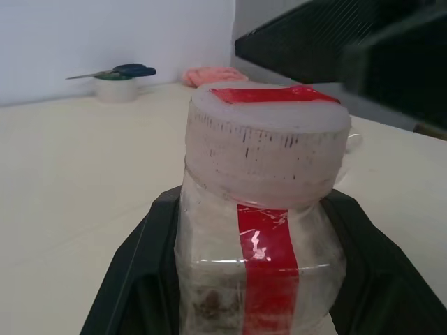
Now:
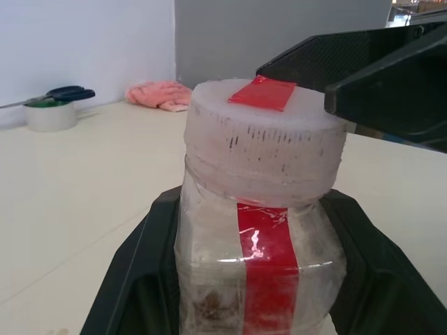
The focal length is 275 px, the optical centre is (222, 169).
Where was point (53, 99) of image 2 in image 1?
[118, 74]
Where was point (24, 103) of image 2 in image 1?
[94, 75]
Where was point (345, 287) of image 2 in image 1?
on the gripper
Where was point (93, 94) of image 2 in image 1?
[154, 72]
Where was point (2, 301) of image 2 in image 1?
[75, 238]
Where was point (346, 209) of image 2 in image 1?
on the gripper
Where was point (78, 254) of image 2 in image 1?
[137, 210]
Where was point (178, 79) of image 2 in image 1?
[233, 66]
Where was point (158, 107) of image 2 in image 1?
hidden
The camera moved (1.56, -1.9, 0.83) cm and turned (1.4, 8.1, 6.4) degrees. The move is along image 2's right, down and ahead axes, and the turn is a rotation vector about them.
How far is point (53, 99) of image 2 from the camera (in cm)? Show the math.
Same point in image 1: (118, 74)
Lens distortion: small
Without the rotation = (118, 74) rotated by (-1.4, -8.1, -6.4) degrees = (61, 90)
Parallax in y = 90 - 99 = -9 px, too small to triangulate
Depth by eye ~ 52.9 cm
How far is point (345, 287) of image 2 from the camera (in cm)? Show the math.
Same point in image 1: it moves with the camera, so can't triangulate
Depth by eye ~ 6.2 cm
